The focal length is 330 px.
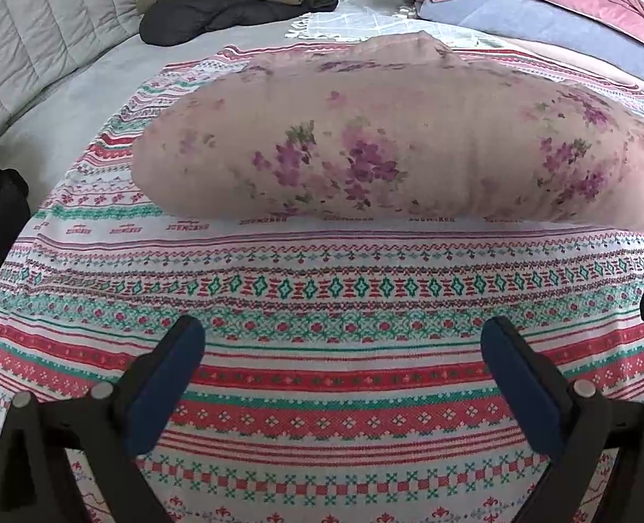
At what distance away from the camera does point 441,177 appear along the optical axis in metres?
0.207

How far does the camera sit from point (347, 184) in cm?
21.9

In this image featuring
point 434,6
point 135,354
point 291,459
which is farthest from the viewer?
point 434,6

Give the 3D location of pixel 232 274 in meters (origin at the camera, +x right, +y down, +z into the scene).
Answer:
(-0.072, 0.011, 0.259)

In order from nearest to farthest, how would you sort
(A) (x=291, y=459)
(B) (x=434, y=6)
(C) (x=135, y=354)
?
(A) (x=291, y=459) < (C) (x=135, y=354) < (B) (x=434, y=6)

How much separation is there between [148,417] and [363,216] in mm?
206

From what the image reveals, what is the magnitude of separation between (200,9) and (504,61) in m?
0.760

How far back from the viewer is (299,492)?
164mm

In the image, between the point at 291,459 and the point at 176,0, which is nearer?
the point at 291,459

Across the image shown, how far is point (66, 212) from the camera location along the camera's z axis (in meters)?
0.309

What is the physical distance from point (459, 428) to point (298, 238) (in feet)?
0.631

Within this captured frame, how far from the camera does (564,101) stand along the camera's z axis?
0.577 feet

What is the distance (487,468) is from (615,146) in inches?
9.81

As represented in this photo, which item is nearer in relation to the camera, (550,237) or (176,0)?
(550,237)

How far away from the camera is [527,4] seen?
473 millimetres

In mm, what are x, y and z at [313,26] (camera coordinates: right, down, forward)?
(-29, -553, 642)

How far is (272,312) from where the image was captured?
24.0 centimetres

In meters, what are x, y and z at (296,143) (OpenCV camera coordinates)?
(-0.017, -0.077, 0.208)

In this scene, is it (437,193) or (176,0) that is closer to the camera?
(437,193)

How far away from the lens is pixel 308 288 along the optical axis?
0.253 meters

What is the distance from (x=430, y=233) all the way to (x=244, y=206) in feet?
0.507

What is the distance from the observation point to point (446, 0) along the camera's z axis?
20.63 inches

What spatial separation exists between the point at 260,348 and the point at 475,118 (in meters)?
0.213
